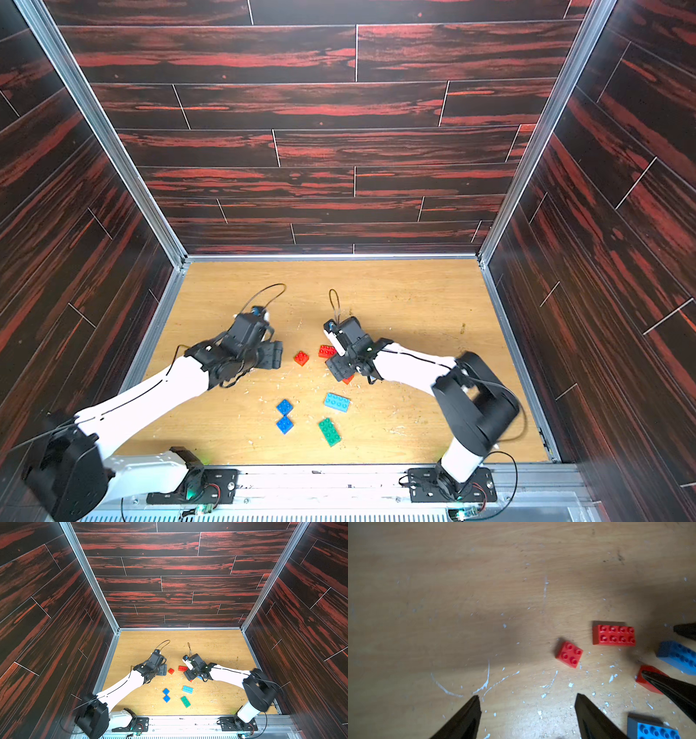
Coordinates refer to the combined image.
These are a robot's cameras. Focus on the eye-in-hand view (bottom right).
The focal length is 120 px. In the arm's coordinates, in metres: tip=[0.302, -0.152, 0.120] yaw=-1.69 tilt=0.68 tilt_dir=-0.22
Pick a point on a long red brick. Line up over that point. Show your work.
Long red brick: pixel (614, 635)
Spot straight below the gripper: (519, 678)
Gap right in the image ≈ 0.157 m
Gap up in the image ≈ 0.064 m
Image right, in the arm's axes = (cos(yaw), sin(yaw)) = (cos(-1.69), sin(-1.69)) = (-0.119, -0.993)
Image up, in the arm's axes = (-sin(yaw), cos(yaw)) = (0.993, -0.119)
Move = gap right × image right + gap up × image up = 0.157 × (-0.119, -0.993) + 0.064 × (0.993, -0.119) = (0.045, -0.164) m
Target = tip + move = (0.302, -0.152) + (0.045, -0.164) = (0.347, -0.316) m
Length of the move = √(0.045² + (-0.164)²) = 0.170 m
Lined up before the move (within 0.02 m)? 0.170 ≥ 0.02, so no
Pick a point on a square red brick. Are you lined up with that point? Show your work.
Square red brick: pixel (570, 654)
Spot straight below the gripper: (519, 678)
Gap right in the image ≈ 0.080 m
Gap up in the image ≈ 0.036 m
Image right, in the arm's axes = (cos(yaw), sin(yaw)) = (cos(-1.69), sin(-1.69)) = (-0.119, -0.993)
Image up, in the arm's axes = (-sin(yaw), cos(yaw)) = (0.993, -0.119)
Move = gap right × image right + gap up × image up = 0.080 × (-0.119, -0.993) + 0.036 × (0.993, -0.119) = (0.026, -0.084) m
Target = tip + move = (0.302, -0.152) + (0.026, -0.084) = (0.328, -0.236) m
Length of the move = √(0.026² + (-0.084)²) = 0.088 m
Lined up (within 0.02 m)? 0.088 ≥ 0.02, so no
